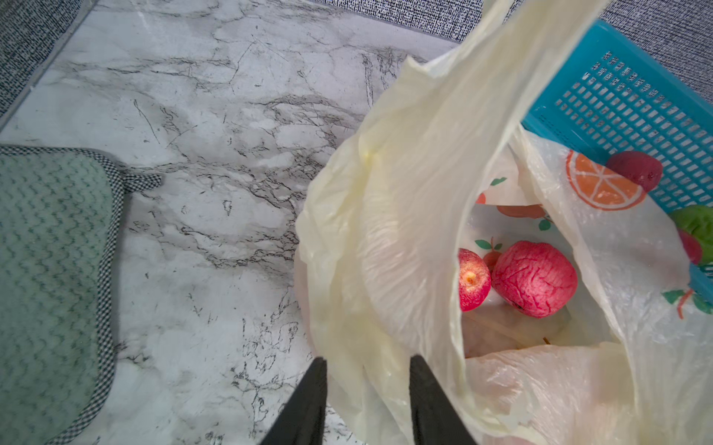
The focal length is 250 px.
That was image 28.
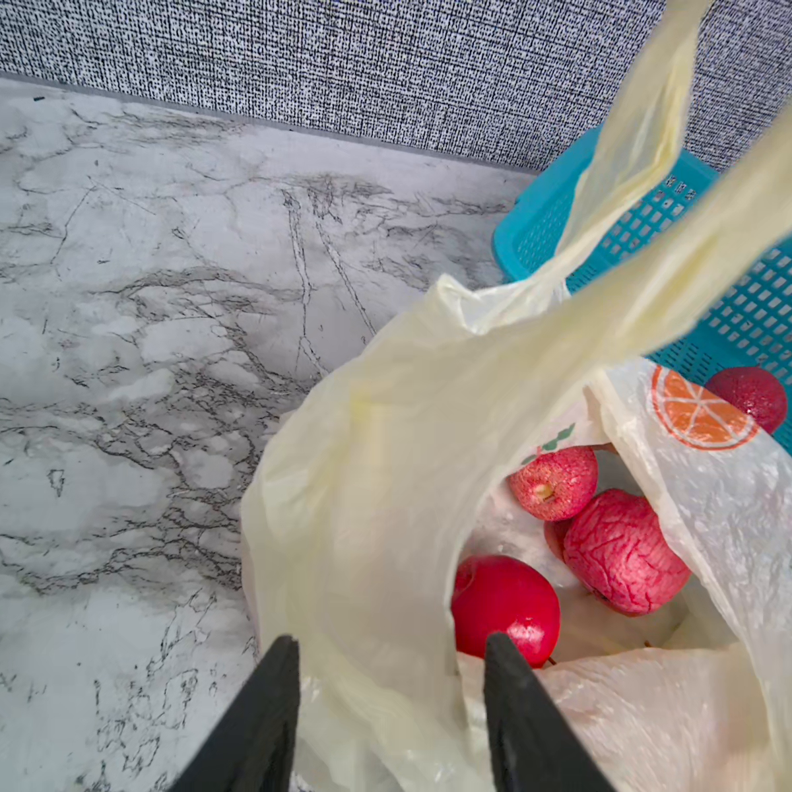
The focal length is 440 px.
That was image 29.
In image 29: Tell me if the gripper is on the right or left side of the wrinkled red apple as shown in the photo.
Left.
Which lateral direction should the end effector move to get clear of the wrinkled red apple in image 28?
Left.
